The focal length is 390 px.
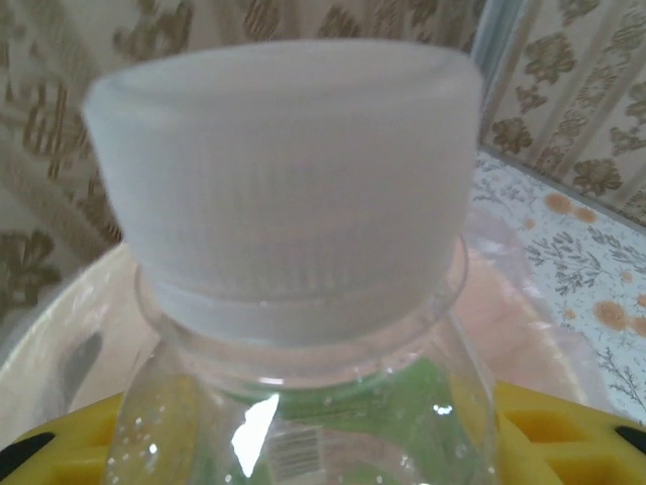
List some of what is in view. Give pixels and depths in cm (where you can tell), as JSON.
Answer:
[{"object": "round pale pink bin", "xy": [529, 334], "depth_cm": 18.9}, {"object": "clear white-capped plastic bottle", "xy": [283, 192]}]

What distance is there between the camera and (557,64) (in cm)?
53.2

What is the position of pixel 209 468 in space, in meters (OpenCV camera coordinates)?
(-0.019, 0.037, 0.064)

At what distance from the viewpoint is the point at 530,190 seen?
0.61 metres

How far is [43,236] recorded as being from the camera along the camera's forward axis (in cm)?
22.0

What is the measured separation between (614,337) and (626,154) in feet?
0.85

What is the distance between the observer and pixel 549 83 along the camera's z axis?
0.56m

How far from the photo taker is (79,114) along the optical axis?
0.647ft

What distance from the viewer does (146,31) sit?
199 mm

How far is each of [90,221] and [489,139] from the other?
2.107 feet

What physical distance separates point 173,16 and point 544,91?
1.797 feet

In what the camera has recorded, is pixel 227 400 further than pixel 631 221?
No

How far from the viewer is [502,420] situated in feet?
0.22

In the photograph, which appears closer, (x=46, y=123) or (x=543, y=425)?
(x=543, y=425)

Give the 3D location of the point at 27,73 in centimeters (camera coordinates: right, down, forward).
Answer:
(-13.1, -7.5, 17.1)

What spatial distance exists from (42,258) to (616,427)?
0.27 m

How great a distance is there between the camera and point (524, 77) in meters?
0.57

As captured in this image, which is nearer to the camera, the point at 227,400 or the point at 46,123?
the point at 227,400
